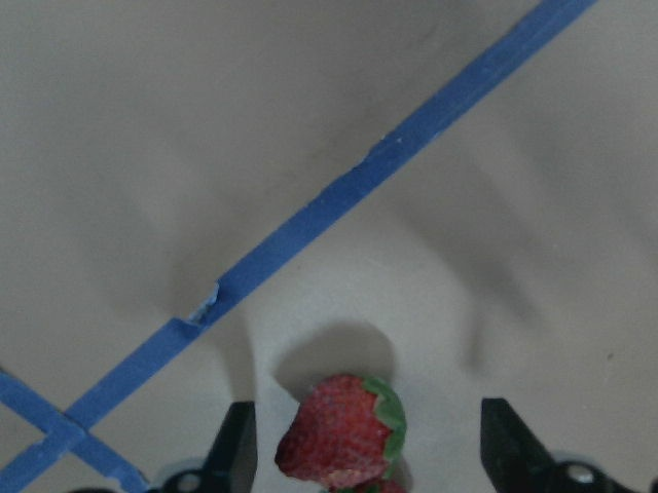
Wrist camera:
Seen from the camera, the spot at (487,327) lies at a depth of 15.8 cm.
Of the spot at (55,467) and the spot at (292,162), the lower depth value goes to the spot at (292,162).
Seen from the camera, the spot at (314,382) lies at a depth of 15.7 cm.
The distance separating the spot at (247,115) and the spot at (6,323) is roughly 9.2 cm.
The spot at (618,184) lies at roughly 14.7 cm from the camera.
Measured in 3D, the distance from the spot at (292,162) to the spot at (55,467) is 12.6 cm.
